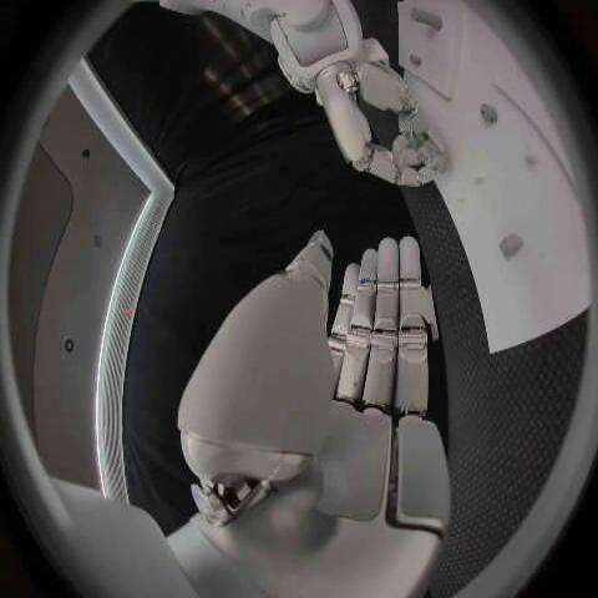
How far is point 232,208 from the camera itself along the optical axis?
3.427 ft

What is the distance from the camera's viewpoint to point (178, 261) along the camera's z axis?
1077mm

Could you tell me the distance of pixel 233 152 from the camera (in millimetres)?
1250

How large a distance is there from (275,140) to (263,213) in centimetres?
64.4

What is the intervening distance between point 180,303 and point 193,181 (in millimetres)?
1061

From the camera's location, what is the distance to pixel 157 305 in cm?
104.0

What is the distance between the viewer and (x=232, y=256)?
94.0 cm

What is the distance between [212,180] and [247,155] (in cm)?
35.7

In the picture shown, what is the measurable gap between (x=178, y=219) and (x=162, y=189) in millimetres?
389

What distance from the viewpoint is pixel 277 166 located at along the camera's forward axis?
103.5 centimetres

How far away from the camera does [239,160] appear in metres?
1.184

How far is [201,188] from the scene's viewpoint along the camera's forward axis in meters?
1.241

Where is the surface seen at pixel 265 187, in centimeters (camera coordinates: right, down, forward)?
(-23.7, -59.5, 100.7)

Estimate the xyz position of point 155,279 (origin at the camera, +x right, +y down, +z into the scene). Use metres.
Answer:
(-1.265, -0.144, 1.125)

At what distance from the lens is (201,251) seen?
1.028 metres

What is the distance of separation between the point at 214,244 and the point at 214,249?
3.2 centimetres

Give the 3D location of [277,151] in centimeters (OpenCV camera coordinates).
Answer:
(-18.7, -90.0, 108.1)

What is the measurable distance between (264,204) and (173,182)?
4.110 ft
